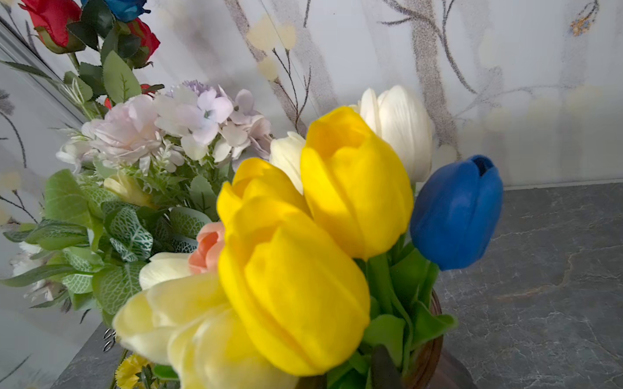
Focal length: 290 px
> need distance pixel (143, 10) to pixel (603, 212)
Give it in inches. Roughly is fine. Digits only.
26
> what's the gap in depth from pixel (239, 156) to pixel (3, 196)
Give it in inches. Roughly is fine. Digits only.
18
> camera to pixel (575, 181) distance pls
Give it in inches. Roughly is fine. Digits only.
16
